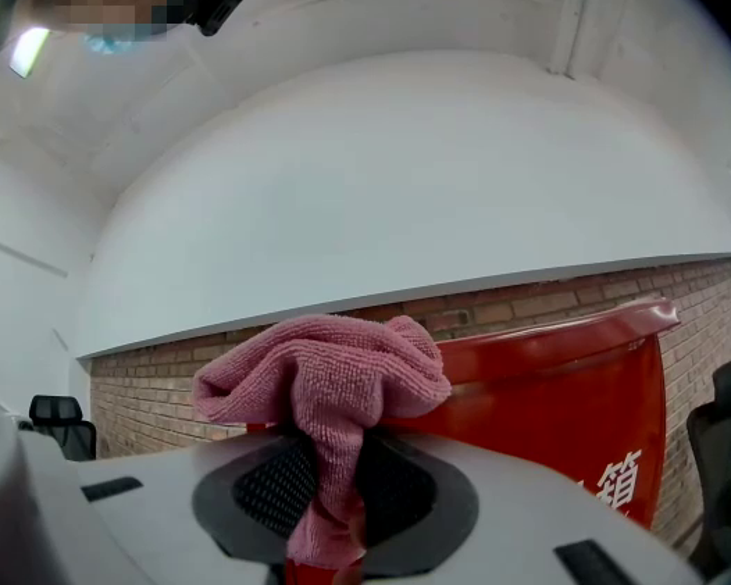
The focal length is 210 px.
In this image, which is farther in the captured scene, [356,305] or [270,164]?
[270,164]

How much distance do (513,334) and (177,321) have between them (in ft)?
2.614

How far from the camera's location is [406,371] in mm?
75

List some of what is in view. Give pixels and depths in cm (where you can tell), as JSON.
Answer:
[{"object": "cloth", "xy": [325, 377], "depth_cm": 6.7}, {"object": "red box", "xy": [553, 398]}]

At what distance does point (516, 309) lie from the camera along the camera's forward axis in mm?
525

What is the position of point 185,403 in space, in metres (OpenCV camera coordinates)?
(-0.686, 0.414, 0.565)

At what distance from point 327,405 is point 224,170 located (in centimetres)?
93.9

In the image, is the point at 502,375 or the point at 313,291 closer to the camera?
the point at 502,375

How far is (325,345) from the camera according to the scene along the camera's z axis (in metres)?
0.072

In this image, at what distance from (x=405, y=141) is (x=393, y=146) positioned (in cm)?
4.7

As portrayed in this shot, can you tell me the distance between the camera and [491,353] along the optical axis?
0.330 feet

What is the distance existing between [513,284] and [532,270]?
71 mm

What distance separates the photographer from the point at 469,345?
0.105 meters

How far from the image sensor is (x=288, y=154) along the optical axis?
641 mm

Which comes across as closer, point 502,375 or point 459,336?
point 502,375

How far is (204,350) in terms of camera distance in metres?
0.625

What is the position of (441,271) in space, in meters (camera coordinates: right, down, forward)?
(0.166, -0.047, 0.455)

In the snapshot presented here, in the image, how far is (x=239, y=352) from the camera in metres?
0.074
